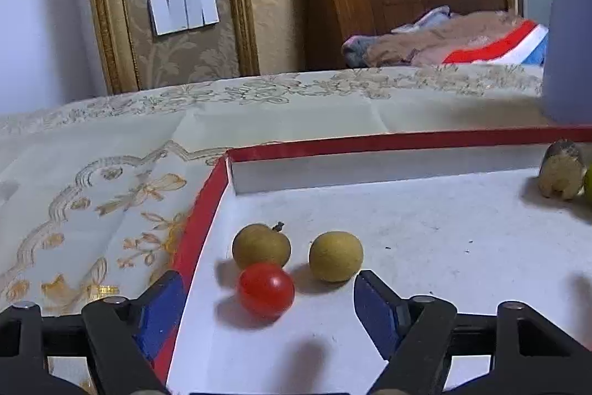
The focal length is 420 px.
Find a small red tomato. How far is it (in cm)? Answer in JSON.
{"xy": [266, 289], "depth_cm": 18.2}
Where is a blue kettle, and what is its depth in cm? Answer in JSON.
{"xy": [588, 72], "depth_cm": 31.3}
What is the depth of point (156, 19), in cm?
83.9
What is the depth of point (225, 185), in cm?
26.8
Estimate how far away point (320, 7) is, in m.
1.129
